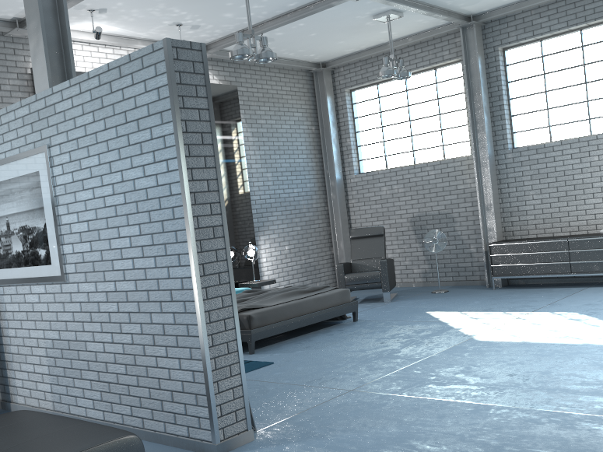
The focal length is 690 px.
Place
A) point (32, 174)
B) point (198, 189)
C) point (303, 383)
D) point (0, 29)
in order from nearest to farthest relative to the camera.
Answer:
point (198, 189) < point (32, 174) < point (303, 383) < point (0, 29)

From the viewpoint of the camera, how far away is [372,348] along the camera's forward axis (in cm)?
684

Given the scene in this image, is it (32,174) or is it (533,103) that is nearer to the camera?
(32,174)

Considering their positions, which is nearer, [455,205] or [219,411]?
[219,411]

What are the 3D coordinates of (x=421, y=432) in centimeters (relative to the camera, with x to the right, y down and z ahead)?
(72, 124, 414)

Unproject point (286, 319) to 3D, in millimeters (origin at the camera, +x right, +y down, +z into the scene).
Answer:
(-166, 1041, 7651)

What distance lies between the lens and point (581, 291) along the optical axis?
29.7 ft

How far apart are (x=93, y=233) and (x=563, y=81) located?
7651mm

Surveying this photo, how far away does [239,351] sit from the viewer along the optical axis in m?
4.28

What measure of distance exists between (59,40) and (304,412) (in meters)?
3.30

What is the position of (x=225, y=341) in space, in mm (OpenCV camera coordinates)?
(-469, 713, 4203)

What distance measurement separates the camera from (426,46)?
11.1 m

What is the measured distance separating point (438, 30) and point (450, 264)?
362cm

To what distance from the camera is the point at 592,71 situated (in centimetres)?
976

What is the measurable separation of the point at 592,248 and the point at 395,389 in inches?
204

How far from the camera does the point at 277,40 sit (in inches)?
406

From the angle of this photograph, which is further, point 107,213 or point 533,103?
point 533,103

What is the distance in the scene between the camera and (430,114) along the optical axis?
37.4ft

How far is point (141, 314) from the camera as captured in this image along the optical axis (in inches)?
175

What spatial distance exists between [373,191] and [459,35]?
9.36 ft

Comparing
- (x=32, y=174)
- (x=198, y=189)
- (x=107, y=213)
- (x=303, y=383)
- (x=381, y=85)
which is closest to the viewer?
(x=198, y=189)

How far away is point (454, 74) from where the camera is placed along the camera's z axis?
436 inches

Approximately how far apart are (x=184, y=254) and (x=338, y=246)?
27.2 ft
